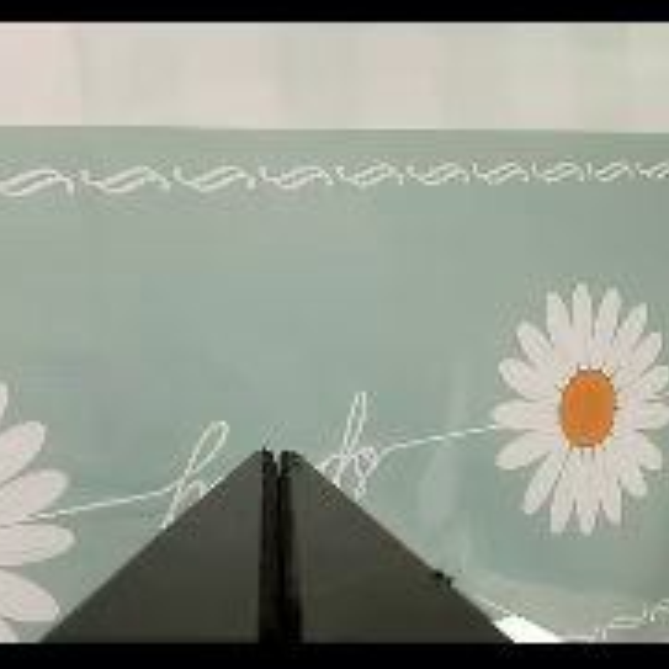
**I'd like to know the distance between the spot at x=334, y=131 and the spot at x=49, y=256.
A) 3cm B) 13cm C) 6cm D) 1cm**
B)

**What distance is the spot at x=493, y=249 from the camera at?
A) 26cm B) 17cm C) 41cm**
C)

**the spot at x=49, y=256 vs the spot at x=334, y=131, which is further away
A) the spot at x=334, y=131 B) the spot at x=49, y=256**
A)

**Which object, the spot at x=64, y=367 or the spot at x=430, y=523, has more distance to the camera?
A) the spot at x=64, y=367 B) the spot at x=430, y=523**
B)

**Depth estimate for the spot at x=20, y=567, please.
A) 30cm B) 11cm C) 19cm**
A)

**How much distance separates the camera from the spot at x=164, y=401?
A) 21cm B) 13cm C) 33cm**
C)

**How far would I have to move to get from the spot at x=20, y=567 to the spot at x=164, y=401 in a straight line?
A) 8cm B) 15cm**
A)

